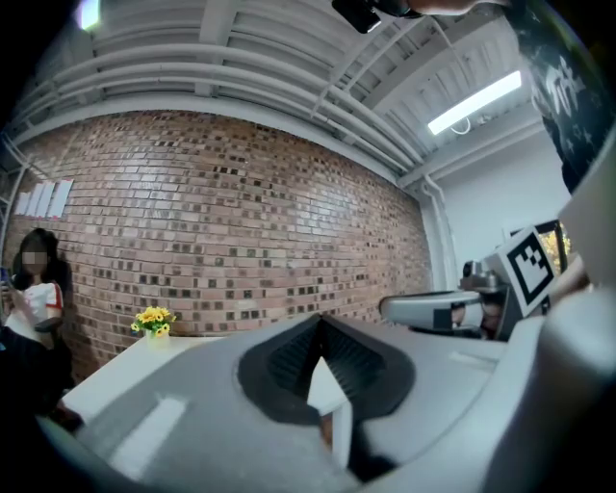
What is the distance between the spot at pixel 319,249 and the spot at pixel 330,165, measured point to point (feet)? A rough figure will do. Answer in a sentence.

In the real scene, the spot at pixel 319,249 and the spot at pixel 330,165 are separated by 3 feet, point to point.

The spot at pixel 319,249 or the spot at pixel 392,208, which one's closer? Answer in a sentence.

In the depth comparison of the spot at pixel 392,208 and the spot at pixel 319,249, the closer one is the spot at pixel 319,249.

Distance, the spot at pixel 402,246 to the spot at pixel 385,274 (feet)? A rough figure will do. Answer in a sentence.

The Euclidean distance from the spot at pixel 402,246 to the spot at pixel 385,274 measures 2 feet.

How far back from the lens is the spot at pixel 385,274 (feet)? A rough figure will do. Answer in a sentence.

Judging by eye, the spot at pixel 385,274 is 4 feet from the camera.

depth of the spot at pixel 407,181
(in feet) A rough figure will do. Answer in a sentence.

Looking through the camera, the spot at pixel 407,181 is about 6 feet away.

